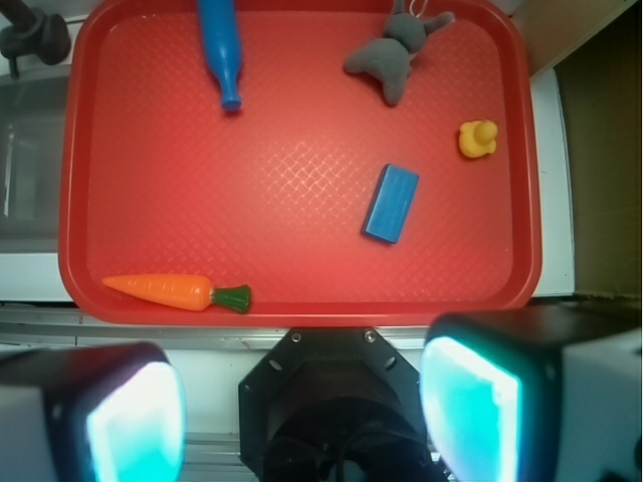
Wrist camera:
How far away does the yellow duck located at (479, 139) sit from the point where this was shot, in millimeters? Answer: 275 mm
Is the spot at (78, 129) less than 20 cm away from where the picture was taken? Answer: no
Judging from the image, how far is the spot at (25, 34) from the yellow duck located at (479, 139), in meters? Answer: 0.408 m
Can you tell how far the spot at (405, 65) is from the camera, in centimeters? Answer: 27.1 cm
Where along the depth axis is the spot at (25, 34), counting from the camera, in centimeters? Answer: 25.6 cm
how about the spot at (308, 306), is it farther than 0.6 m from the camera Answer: no
